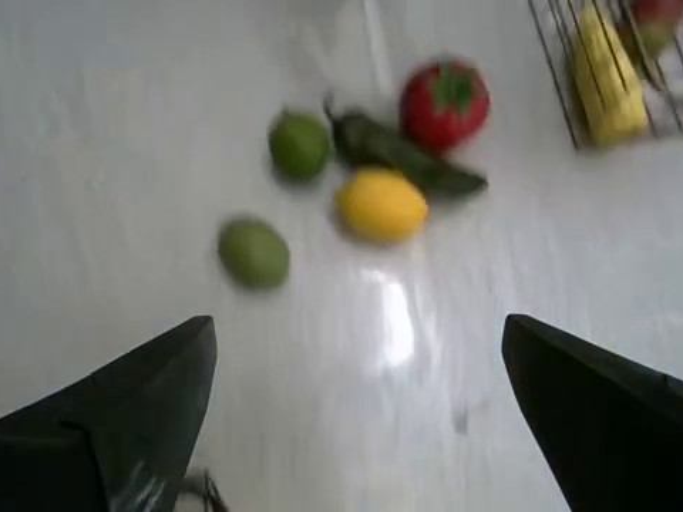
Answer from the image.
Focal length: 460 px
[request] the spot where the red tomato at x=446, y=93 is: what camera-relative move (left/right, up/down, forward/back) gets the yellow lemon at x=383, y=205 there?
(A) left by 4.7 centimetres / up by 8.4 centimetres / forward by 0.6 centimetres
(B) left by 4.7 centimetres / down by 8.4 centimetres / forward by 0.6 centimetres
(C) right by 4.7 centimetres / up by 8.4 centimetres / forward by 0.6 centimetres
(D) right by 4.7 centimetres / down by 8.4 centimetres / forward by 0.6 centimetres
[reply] C
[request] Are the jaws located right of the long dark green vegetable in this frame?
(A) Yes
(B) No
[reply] B
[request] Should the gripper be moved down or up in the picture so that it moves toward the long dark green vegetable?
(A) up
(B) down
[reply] A
